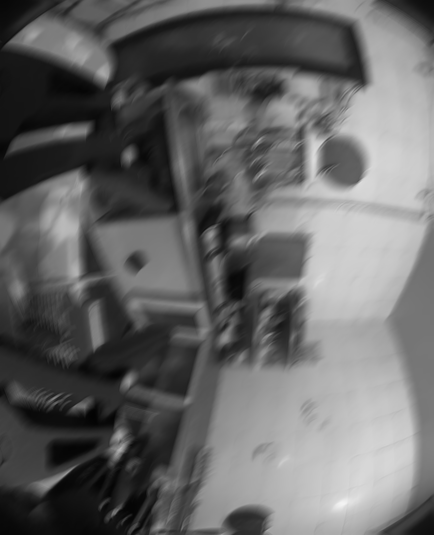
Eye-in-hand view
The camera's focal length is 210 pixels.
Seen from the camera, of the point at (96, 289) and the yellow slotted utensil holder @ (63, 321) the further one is the point at (96, 289).
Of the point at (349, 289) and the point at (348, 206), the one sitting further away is the point at (349, 289).
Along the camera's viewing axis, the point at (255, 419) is 4.4 feet out.
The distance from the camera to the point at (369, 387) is 4.3 feet.
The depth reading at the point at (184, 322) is 4.6 feet.
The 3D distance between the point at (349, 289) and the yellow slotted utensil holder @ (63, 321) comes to 6.9 feet.
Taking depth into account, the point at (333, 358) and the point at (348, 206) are 4.7 feet apart.
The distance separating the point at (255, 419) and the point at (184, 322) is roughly 3.3 feet.
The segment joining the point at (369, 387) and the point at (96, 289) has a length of 8.0 feet.
